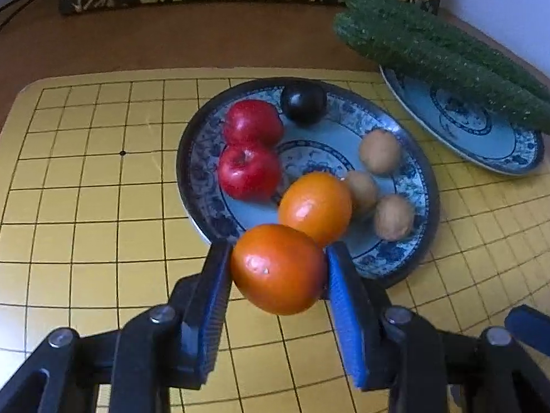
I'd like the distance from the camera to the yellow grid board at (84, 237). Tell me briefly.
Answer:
Roughly 14.5 cm from the viewpoint.
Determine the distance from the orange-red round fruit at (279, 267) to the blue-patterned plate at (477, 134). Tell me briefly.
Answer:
Roughly 23.0 cm.
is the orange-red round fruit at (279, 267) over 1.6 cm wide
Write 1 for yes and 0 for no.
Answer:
1
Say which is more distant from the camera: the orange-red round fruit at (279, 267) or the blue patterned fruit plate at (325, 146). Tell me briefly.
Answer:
Looks like the blue patterned fruit plate.
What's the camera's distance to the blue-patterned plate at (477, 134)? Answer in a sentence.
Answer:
The blue-patterned plate at (477, 134) sits about 24.9 cm away.
